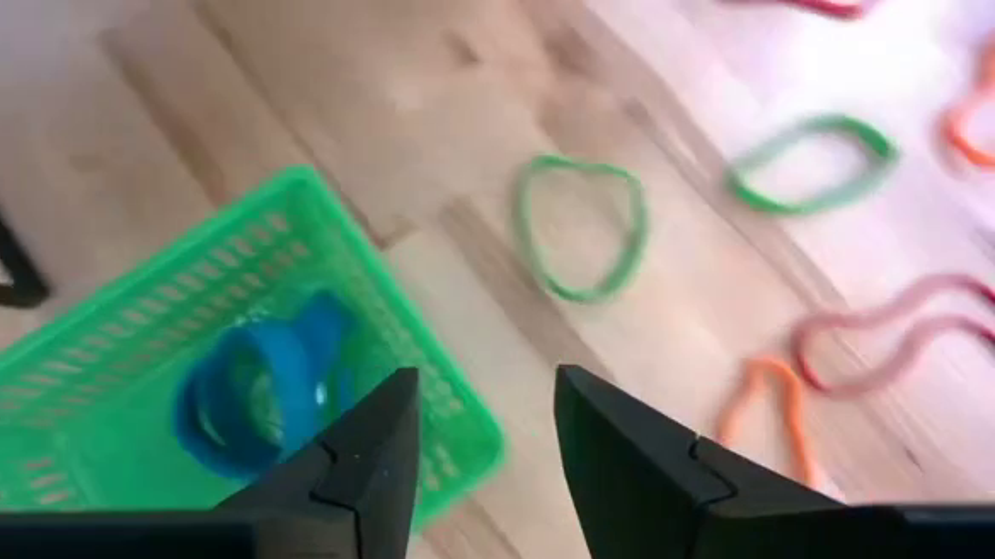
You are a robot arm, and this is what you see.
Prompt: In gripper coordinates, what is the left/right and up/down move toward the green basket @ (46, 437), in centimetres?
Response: left by 16.0 cm / down by 6.2 cm

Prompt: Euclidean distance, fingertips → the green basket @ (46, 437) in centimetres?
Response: 18.9 cm

